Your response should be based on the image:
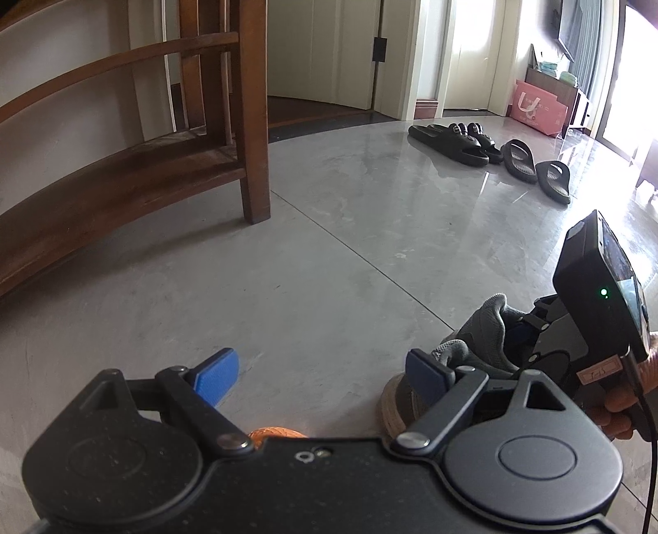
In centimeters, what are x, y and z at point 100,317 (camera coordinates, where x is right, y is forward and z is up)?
(-28.4, 31.6, -4.4)

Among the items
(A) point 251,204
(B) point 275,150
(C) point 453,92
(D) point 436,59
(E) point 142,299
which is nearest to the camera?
(E) point 142,299

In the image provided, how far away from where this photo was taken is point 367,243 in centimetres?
43.4

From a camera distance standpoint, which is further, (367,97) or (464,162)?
(367,97)

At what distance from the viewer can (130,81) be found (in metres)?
0.40

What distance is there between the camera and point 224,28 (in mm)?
303

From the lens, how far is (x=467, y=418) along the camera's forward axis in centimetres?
7.2

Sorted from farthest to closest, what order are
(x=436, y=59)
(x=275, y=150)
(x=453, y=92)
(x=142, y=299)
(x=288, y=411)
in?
(x=453, y=92)
(x=436, y=59)
(x=275, y=150)
(x=142, y=299)
(x=288, y=411)

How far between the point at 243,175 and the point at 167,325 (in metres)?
0.22

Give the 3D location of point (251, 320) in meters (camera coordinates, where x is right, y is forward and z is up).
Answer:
(-0.079, 0.329, -0.041)

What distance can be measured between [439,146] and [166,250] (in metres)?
0.71

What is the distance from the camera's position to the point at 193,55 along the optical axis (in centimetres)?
40.4

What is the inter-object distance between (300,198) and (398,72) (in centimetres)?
74.1

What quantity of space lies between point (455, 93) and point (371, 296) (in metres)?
1.42

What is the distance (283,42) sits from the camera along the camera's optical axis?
0.95 m

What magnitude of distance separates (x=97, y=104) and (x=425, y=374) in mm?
653

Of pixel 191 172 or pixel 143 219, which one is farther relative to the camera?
pixel 143 219

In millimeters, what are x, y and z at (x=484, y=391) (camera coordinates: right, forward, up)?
(49, 81, -33)

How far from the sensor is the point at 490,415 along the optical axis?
0.08 metres

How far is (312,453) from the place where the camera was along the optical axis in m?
0.06

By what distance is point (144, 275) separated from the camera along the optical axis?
0.37 m

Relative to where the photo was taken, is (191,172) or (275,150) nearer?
(191,172)

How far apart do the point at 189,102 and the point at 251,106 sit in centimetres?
26.6
